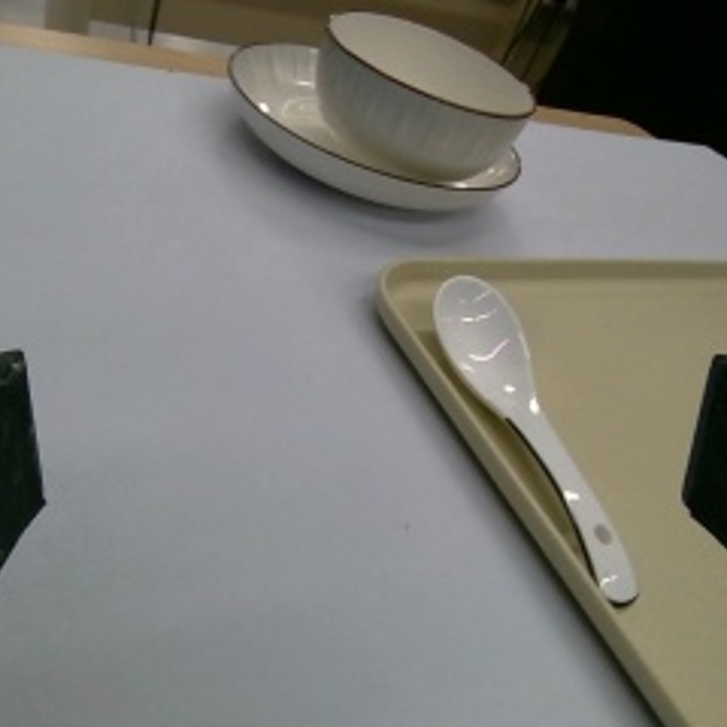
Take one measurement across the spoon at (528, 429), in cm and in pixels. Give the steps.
Physical size ≈ 13.5 cm
Edges: (452, 277), (616, 605)
Size in pixels = √((616 − 452)² + (605 − 277)²) = 367 px
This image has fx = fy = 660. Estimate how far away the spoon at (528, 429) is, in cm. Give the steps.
Distance from the camera = focal length × physical size / size in pixels = 660 × 13.5 / 367 = 24.3 cm
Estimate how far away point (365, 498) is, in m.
0.210
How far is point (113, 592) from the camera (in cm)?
16.6
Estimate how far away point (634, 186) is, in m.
0.522
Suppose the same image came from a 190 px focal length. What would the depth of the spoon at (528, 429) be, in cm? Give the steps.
Distance from the camera = focal length × physical size / size in pixels = 190 × 13.5 / 367 = 7.0 cm
